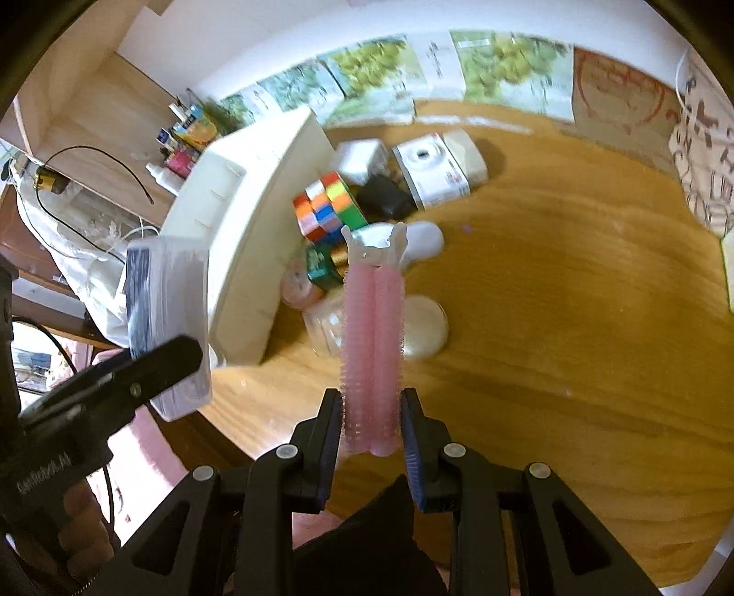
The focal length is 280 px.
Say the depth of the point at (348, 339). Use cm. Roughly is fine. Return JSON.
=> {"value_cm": 11}
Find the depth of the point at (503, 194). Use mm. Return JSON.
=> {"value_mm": 228}
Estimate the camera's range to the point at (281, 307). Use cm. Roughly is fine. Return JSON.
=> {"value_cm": 29}
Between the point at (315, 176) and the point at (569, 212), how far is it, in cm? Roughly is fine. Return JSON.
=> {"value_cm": 27}
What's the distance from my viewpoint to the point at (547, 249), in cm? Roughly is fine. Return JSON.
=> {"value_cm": 20}
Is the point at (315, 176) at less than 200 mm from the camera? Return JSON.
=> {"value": false}
